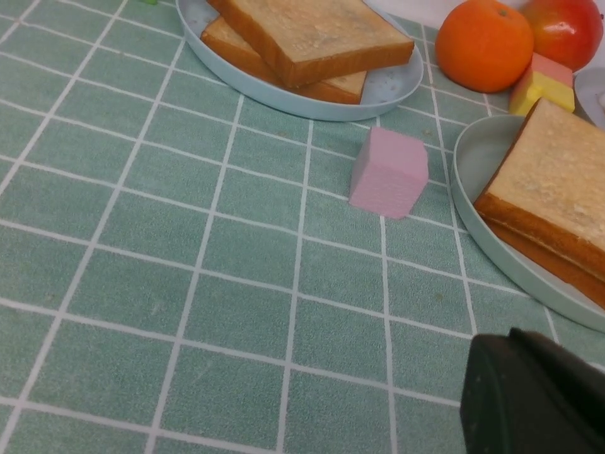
Operator: Depth estimate for the toast slices at (x=590, y=188), please. Tell me briefly.
Robot: I'd estimate 0.353 metres.
Operator: Depth estimate for the point at (x=184, y=162), please. Tell me briefly.
Robot: I'd estimate 0.333 metres.
Operator: Depth estimate for the point at (x=454, y=279), please. Tell me briefly.
Robot: I'd estimate 0.334 metres.
